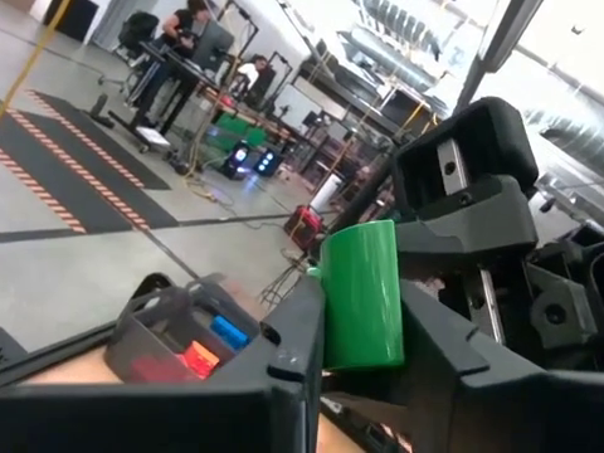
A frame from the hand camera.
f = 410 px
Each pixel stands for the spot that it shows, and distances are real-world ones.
### I'm wondering how far the point at [587, 87] is from the point at [11, 252].
Approx. 5.12 m

### Check which of the point at [67, 55] and the point at [587, 87] is farther from the camera.
The point at [67, 55]

### is the point at [11, 252] closer than 1 m to the camera
Return a boolean.
False

### Hey, which is nearer the camera, the point at [514, 184] or the point at [87, 69]?
The point at [514, 184]

### Now determine: the point at [354, 173] or the point at [350, 213], which is farther from the camera?
The point at [354, 173]

### What's the length of the vector from the point at [514, 184] to the point at [350, 213]?
Approx. 1.21 m

